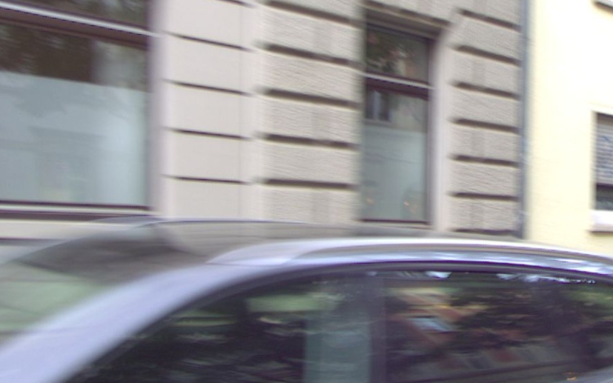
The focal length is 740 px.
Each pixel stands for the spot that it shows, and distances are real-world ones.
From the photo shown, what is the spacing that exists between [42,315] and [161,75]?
4923 millimetres

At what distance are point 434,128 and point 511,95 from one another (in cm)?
102

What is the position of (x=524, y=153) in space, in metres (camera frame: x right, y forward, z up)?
(2.48, 8.16, 0.43)

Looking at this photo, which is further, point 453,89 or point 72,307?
point 453,89

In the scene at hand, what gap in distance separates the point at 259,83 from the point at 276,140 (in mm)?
481

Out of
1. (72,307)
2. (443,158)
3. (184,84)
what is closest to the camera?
(72,307)

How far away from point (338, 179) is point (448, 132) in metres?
1.45

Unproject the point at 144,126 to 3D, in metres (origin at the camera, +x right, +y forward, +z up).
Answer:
(-1.29, 6.51, 0.50)

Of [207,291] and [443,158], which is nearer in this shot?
[207,291]

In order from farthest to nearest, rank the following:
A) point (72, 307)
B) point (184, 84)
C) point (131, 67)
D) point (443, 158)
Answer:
1. point (443, 158)
2. point (131, 67)
3. point (184, 84)
4. point (72, 307)

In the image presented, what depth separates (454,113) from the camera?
24.9 ft

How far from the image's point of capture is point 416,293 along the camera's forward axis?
2.22 m

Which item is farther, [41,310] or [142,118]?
[142,118]

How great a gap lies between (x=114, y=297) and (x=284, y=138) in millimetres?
4990

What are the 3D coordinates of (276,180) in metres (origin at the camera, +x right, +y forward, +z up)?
(-0.24, 6.61, 0.09)

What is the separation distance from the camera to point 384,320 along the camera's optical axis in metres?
3.33

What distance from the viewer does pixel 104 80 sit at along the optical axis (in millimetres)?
6824

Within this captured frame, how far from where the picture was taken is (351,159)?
6913mm

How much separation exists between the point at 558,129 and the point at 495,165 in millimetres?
1346

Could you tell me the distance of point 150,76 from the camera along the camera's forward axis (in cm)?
651

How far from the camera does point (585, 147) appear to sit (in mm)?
8839

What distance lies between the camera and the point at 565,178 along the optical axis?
8.66 metres

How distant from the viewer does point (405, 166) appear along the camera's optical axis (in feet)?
25.2
